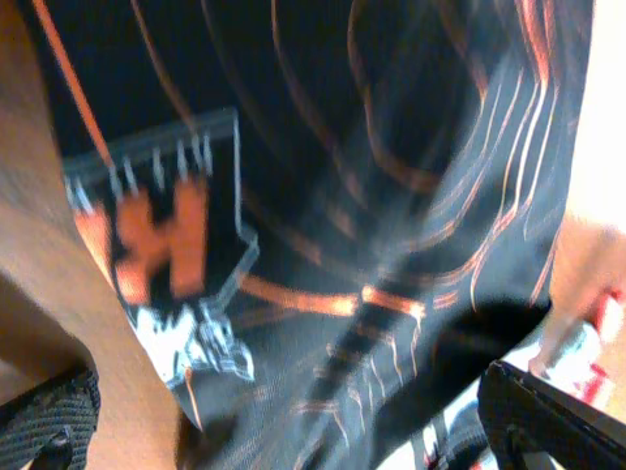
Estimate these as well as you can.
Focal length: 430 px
Question: is the camera less than 0.08 meters away from the spot at pixel (x=125, y=432)
Yes or no?
Answer: No.

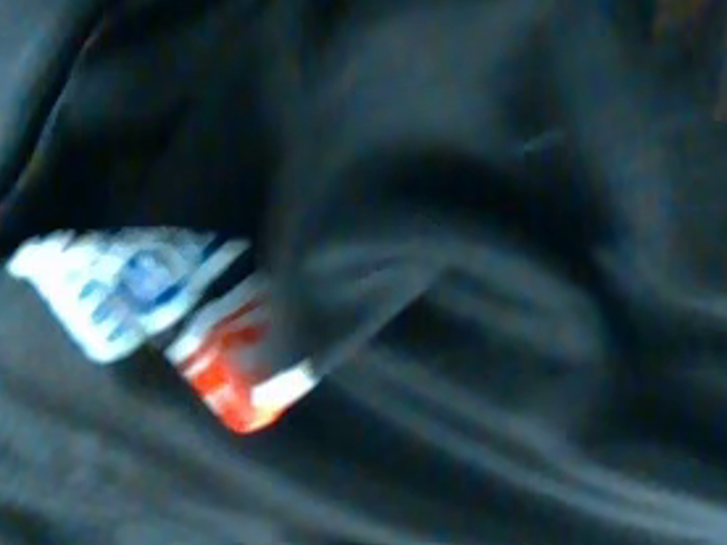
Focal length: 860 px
Question: is the camera less than 0.1 meters away from the spot at pixel (x=707, y=67)
Yes or no?
Answer: No.

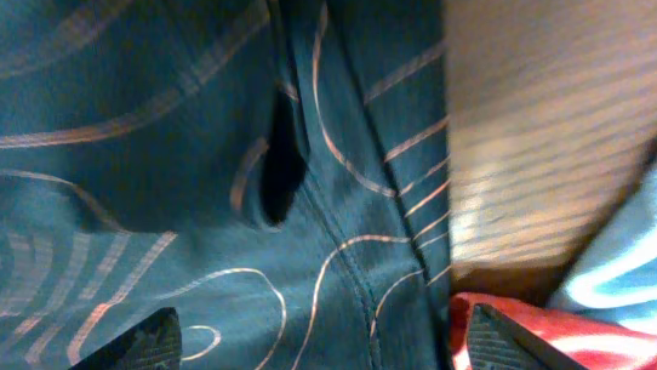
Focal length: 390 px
Question: is the camera less than 0.077 meters away from the spot at pixel (x=399, y=299)
Yes or no?
Answer: No.

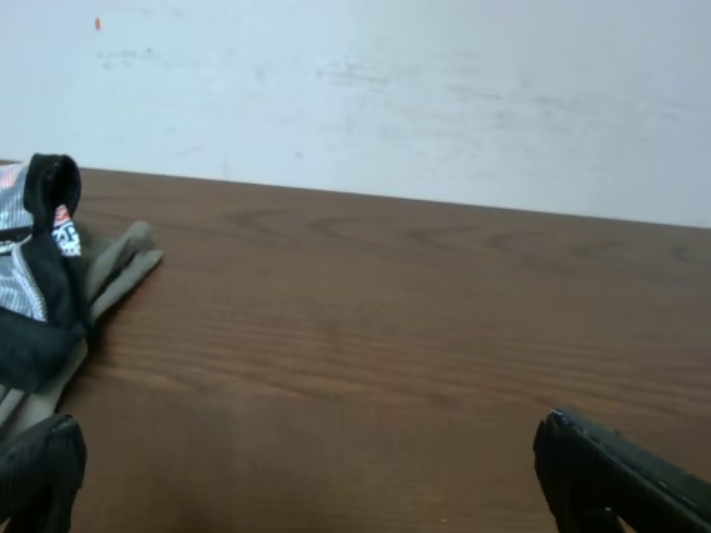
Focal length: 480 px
Question: is the camera less than 0.6 meters away from the spot at pixel (x=427, y=505)
Yes or no?
Answer: Yes.

